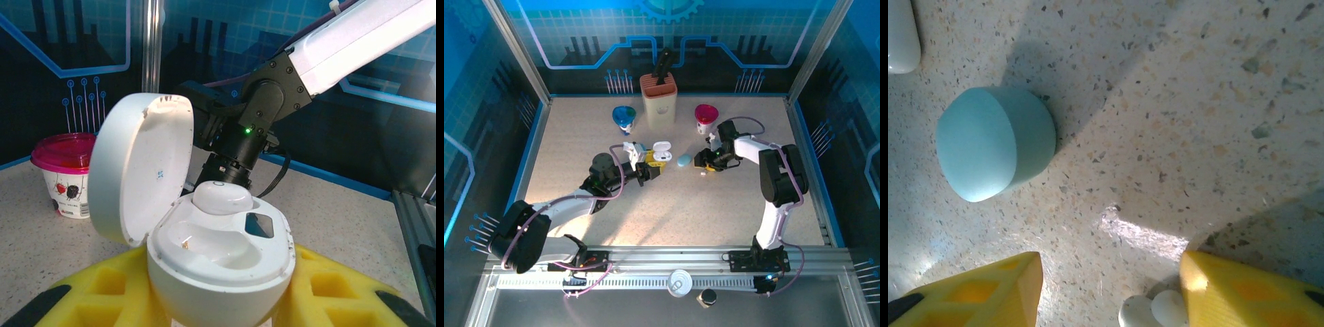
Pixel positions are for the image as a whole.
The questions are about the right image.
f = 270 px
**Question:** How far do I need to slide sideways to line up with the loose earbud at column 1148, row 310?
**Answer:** Right: 1.3 cm.

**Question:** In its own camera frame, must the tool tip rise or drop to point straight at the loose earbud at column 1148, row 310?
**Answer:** Down.

